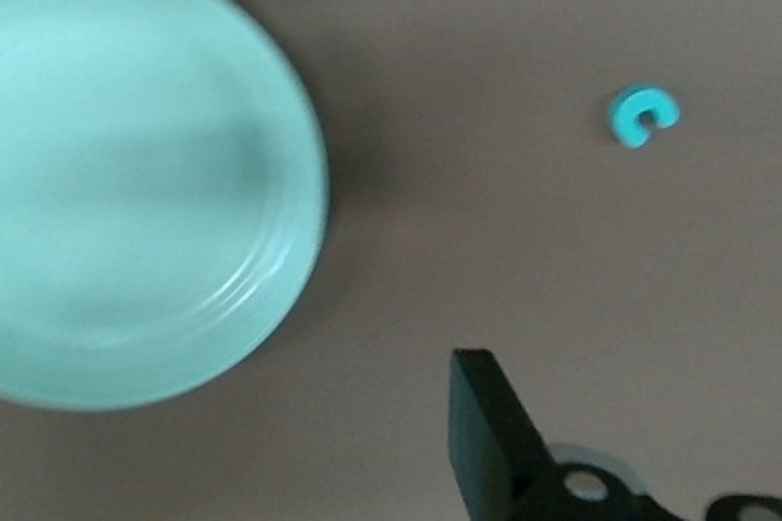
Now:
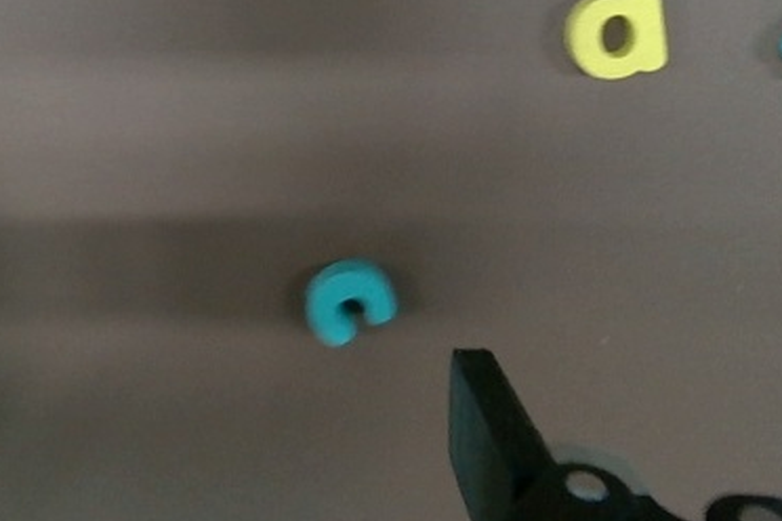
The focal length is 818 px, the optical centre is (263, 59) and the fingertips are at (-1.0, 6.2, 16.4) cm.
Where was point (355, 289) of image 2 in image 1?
[648, 103]
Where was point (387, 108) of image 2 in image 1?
out of view
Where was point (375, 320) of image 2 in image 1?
[663, 125]
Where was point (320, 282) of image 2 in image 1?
[622, 100]
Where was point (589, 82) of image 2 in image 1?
out of view
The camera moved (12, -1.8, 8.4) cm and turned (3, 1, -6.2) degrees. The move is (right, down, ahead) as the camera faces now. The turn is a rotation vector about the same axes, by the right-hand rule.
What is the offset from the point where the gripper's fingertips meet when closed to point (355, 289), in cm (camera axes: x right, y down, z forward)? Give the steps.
Same point in image 1: (648, 103)
Lens distortion: small
Without the rotation = (648, 103) rotated by (-3, -1, 6.2) degrees = (624, 186)
Disparity in x = 624 - 355 = 269 px
Pixels from centre = 624 - 263 = 361 px
Depth = (focal length * move right - pixels from centre * move ahead) / disparity = (818 * 12 - 361 * 8.4) / 269 = (9816 - 3032.4) / 269 = 6783.6 / 269 = 25.2 cm
Right of the camera = (x - centre x) * depth / focal length = (355 - 263) * 25.2 / 818 = 2.8 cm
Down from the camera = (y - centre y) * depth / focal length = (289 - 59) * 25.2 / 818 = 7.1 cm
Offset = (right, down, depth) - fingertips = (2.8, 7.1, 25.2) - (-1.0, 6.2, 16.4) = (3.8, 0.9, 8.8) cm
Between the fingers? no
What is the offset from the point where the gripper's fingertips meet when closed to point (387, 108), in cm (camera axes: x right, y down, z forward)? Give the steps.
Same point in image 1: out of view, so can't triangulate
Depth by eye ≈ 24.1 cm
Right of the camera = (x - centre x) * depth / focal length = (387 - 263) * 24.1 / 818 = 3.7 cm
Down from the camera = (y - centre y) * depth / focal length = (108 - 59) * 24.1 / 818 = 1.4 cm
Offset = (right, down, depth) - fingertips = (3.7, 1.4, 24.1) - (-1.0, 6.2, 16.4) = (4.7, -4.8, 7.7) cm
Between the fingers? no
